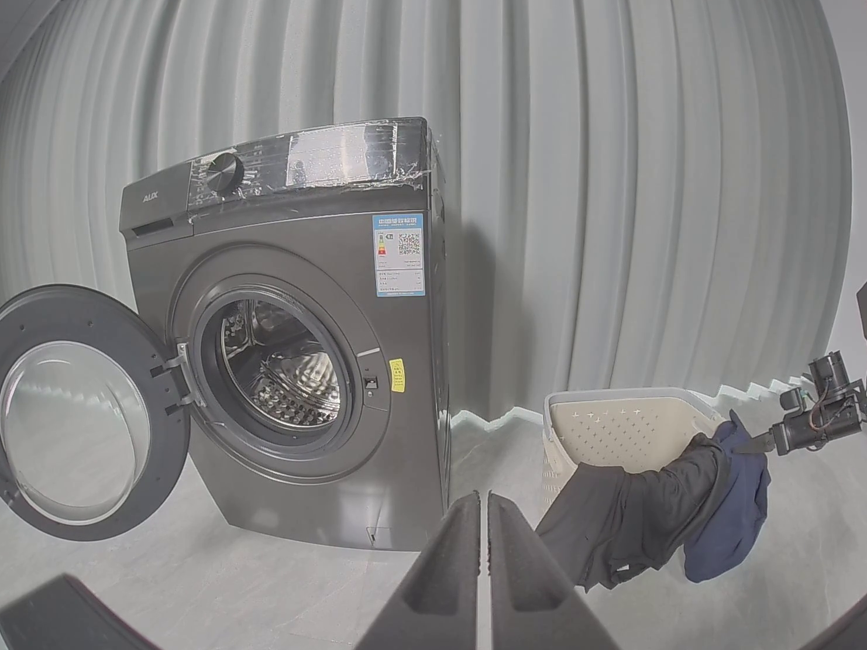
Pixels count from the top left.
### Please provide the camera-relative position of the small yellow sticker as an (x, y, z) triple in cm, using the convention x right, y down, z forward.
(-12.0, 4.1, 44.6)

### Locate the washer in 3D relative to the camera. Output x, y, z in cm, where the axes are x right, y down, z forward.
(-28.5, -9.3, 39.8)

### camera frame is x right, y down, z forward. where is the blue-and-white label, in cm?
(-10.6, -13.3, 38.3)

